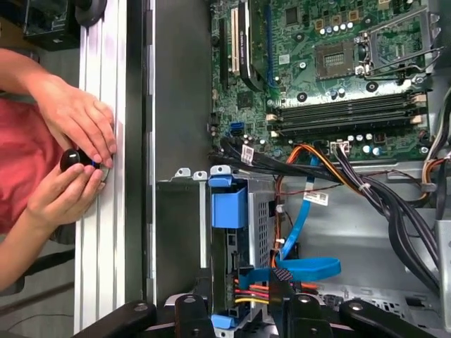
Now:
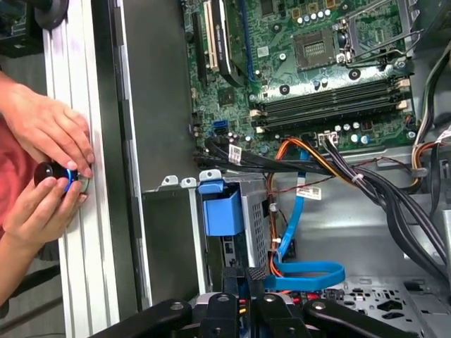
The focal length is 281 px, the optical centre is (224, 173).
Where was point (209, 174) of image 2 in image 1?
[220, 169]
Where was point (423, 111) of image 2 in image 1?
[438, 128]
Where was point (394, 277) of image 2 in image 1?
[395, 291]
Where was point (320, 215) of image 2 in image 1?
[326, 221]
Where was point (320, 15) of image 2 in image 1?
[342, 27]
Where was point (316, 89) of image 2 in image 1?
[333, 99]
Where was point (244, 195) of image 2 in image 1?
[251, 192]
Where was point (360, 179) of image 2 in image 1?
[367, 188]
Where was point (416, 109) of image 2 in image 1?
[431, 125]
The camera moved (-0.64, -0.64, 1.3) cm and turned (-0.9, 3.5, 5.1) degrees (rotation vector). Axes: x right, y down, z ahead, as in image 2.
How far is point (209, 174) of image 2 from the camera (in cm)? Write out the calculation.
Match in image 1: (220, 169)
Lens distortion: small
With the camera's turn undone = (220, 169) rotated by (0.9, -3.5, -5.1) degrees = (202, 166)
Shift in y = 166 - 174 = -8 px, too small to triangulate
Depth ≈ 20.6 cm
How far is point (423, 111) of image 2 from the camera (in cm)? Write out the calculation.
Match in image 1: (438, 128)
Lens distortion: small
With the camera's turn undone = (438, 128) rotated by (0.9, -3.5, -5.1) degrees = (408, 108)
Shift in x = 408 - 423 = -15 px
Pixels from centre = 408 - 224 = 184 px
Depth = (focal length · move right - pixels from centre · move ahead) / shift = (281 · (-0.64) - 184 · 1.3) / (-15) = (-179.84 - 239.2) / (-15) = -419.04 / (-15) = 27.9 cm
